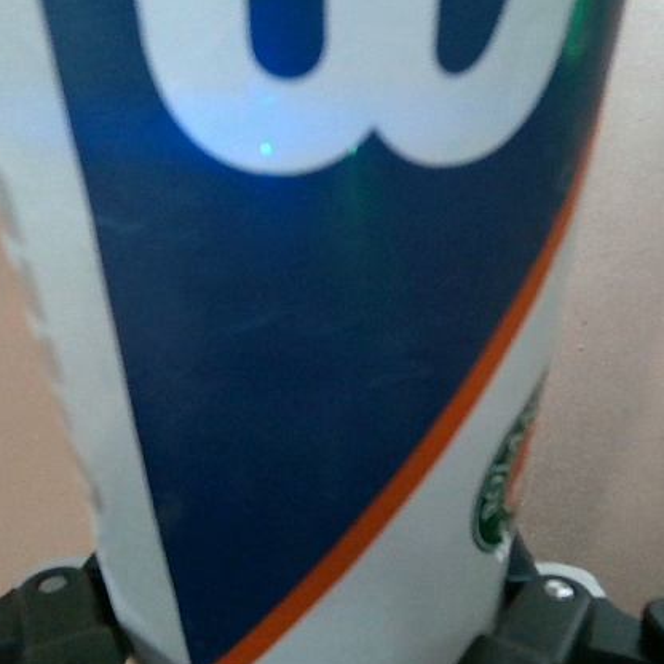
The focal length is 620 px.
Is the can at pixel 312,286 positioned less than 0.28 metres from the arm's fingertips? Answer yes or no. yes
